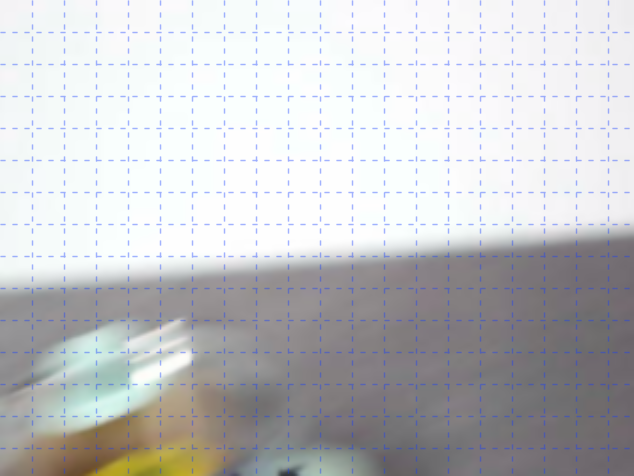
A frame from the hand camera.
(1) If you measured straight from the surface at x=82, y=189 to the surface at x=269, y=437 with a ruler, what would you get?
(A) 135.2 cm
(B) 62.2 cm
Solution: B
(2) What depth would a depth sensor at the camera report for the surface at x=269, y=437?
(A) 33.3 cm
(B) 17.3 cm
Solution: A
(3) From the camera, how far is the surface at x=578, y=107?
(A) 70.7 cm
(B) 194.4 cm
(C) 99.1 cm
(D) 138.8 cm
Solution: A
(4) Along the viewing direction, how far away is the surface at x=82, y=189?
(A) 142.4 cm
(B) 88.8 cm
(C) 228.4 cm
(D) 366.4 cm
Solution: B
